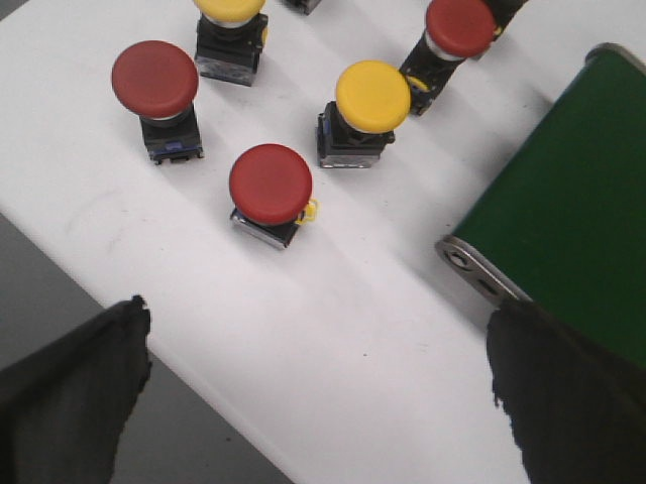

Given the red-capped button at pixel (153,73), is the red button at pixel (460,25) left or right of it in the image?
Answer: Right.
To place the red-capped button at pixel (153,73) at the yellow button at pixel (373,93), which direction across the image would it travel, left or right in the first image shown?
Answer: Right.
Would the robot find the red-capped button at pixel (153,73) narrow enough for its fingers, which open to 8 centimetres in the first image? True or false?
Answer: True.
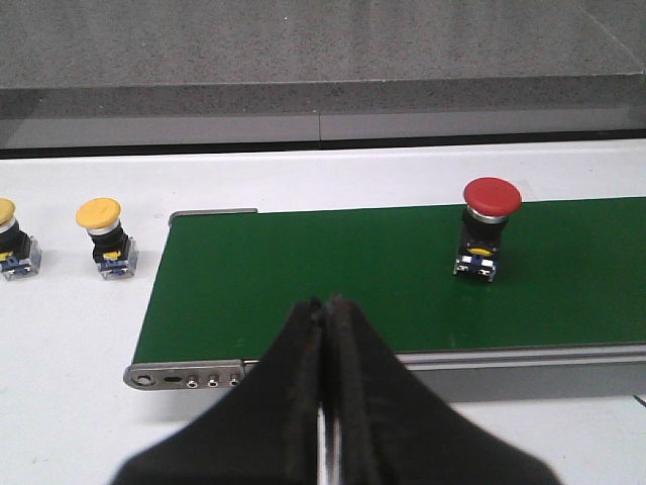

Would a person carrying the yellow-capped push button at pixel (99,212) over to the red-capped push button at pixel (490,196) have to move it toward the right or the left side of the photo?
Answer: Right.
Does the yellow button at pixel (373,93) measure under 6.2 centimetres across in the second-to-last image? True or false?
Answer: True.
